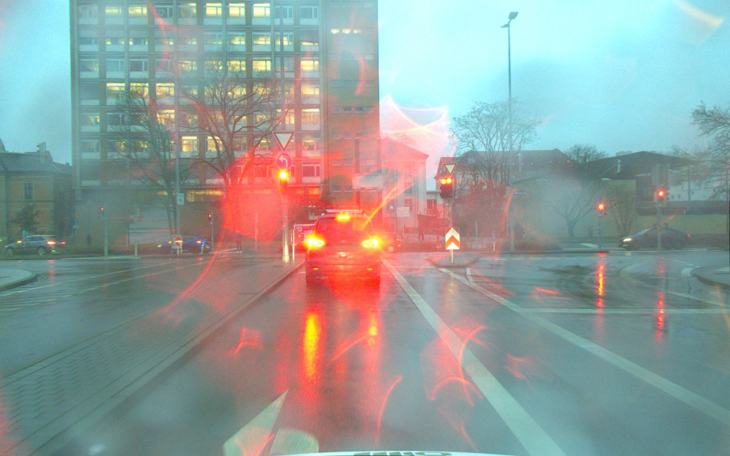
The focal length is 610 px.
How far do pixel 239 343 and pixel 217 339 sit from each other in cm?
31

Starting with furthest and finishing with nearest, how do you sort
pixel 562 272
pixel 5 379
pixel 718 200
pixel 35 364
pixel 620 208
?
pixel 620 208
pixel 562 272
pixel 718 200
pixel 35 364
pixel 5 379

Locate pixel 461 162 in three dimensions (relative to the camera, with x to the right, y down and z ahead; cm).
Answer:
(327, -213, 2209)

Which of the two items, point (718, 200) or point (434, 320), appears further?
point (434, 320)

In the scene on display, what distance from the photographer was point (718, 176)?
50.3 feet

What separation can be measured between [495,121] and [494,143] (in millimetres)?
709

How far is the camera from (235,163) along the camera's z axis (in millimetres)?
22032

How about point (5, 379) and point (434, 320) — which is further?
point (434, 320)

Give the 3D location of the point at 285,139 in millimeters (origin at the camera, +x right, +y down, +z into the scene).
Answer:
(-3107, -2935, 22256)

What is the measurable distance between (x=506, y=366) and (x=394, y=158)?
804 cm

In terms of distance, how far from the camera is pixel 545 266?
848 inches

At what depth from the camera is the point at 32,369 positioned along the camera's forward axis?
19.6 ft

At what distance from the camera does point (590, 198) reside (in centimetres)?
6445

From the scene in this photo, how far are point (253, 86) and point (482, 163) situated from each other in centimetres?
860

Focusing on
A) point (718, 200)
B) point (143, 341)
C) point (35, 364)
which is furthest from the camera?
point (718, 200)

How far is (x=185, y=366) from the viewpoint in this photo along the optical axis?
6.41m

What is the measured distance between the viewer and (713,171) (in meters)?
15.3

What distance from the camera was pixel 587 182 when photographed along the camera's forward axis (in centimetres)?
5417

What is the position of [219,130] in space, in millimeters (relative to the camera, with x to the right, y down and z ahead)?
(-5365, -3174, 21784)

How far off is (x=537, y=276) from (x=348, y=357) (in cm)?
989

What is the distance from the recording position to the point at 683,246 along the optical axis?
51.1 ft

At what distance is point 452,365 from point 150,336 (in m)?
19.0

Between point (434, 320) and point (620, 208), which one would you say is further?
point (620, 208)
